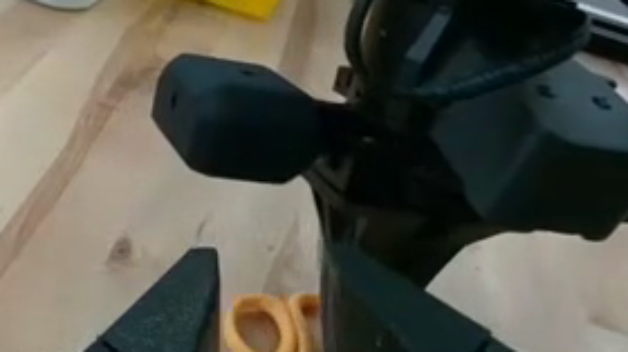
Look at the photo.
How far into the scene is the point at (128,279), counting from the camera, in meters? Roughly 0.288 meters.
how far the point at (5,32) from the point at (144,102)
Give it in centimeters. The distance is about 10.1 centimeters.
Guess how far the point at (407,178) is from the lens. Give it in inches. I'd estimate 10.0 inches.
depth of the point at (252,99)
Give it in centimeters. About 22.4 centimeters from the camera.
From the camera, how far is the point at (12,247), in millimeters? Looks like 279 millimeters.
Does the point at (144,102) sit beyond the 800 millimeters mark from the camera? No.
